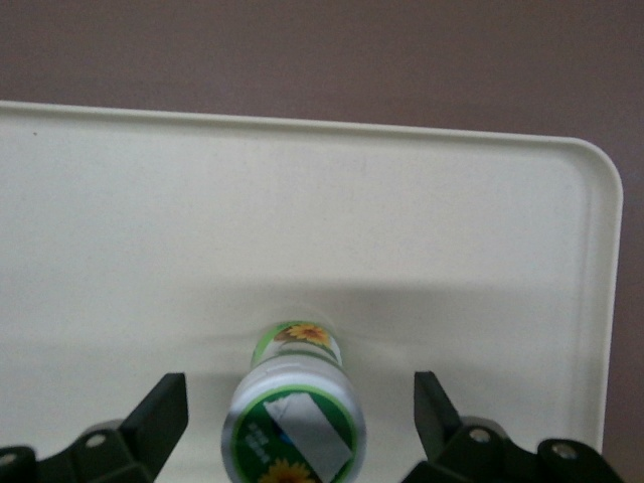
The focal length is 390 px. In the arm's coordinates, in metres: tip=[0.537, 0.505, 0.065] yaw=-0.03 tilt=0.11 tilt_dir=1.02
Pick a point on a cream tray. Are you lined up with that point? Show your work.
Cream tray: pixel (152, 201)
Where the gripper would land: (302, 375)
Gap right in the picture ~ -0.083 m
Gap up in the picture ~ 0.076 m
Picture right, in the arm's axes = (cos(yaw), sin(yaw)) = (cos(-0.03), sin(-0.03)) = (1.000, -0.030)
Picture up, in the arm's axes = (-sin(yaw), cos(yaw)) = (0.030, 1.000)
Move = gap right * picture right + gap up * picture up = -0.083 * (1.000, -0.030) + 0.076 * (0.030, 1.000) = (-0.081, 0.078) m
Goal = tip + move = (0.537, 0.505) + (-0.081, 0.078) = (0.456, 0.583) m
Distance to move = sqrt((-0.081)**2 + 0.078**2) = 0.112 m
Lined up (within 0.02 m)? 0.112 >= 0.02, so no
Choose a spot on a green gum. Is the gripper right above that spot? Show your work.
Green gum: pixel (294, 413)
Where the gripper would land: (302, 375)
Gap right in the picture ~ -0.004 m
Gap up in the picture ~ -0.008 m
Picture right, in the arm's axes = (cos(yaw), sin(yaw)) = (cos(-0.03), sin(-0.03)) = (1.000, -0.030)
Picture up, in the arm's axes = (-sin(yaw), cos(yaw)) = (0.030, 1.000)
Move = gap right * picture right + gap up * picture up = -0.004 * (1.000, -0.030) + (-0.008) * (0.030, 1.000) = (-0.004, -0.008) m
Goal = tip + move = (0.537, 0.505) + (-0.004, -0.008) = (0.533, 0.497) m
Distance to move = sqrt((-0.004)**2 + (-0.008)**2) = 0.009 m
Lined up (within 0.02 m)? 0.009 < 0.02, so yes
